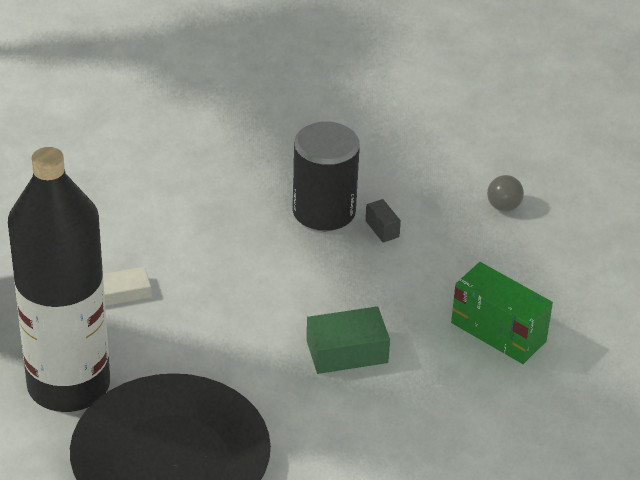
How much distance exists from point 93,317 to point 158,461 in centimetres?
16.1

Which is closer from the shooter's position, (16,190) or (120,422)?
(120,422)

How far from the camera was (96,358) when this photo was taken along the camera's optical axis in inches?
74.80

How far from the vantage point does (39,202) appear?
1.760 m

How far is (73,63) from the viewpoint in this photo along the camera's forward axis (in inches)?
92.90

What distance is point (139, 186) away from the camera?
2191mm

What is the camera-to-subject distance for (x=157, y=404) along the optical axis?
6.328ft

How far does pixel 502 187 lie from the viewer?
2.149 meters

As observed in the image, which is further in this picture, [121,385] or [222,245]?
[222,245]

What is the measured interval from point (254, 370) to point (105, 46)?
1.966ft

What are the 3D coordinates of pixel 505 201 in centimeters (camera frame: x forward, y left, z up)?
(215.0, -21.5, 4.5)

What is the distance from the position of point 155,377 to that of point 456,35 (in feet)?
2.386

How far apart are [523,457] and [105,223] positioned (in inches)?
22.43

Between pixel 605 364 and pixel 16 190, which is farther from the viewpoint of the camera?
pixel 16 190

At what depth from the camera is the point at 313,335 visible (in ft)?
6.460

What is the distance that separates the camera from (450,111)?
2311 millimetres

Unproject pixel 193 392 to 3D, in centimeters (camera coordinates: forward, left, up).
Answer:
(193.5, 13.2, -15.9)
